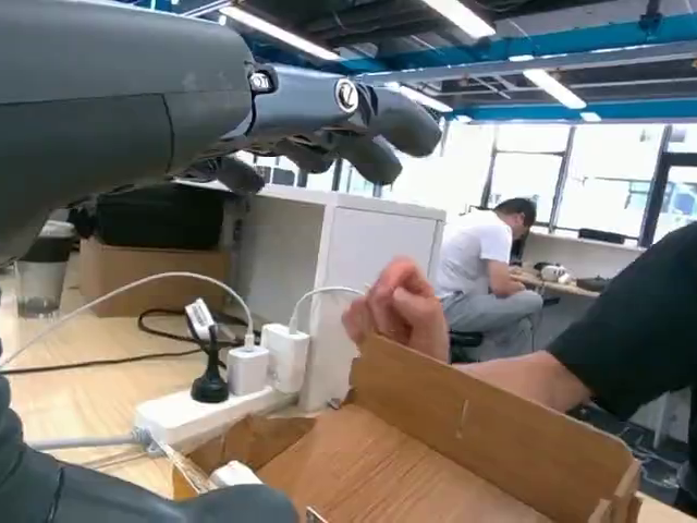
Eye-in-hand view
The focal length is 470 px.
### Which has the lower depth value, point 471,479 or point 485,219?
point 471,479

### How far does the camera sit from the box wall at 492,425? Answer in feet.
1.0

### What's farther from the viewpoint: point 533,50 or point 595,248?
point 533,50

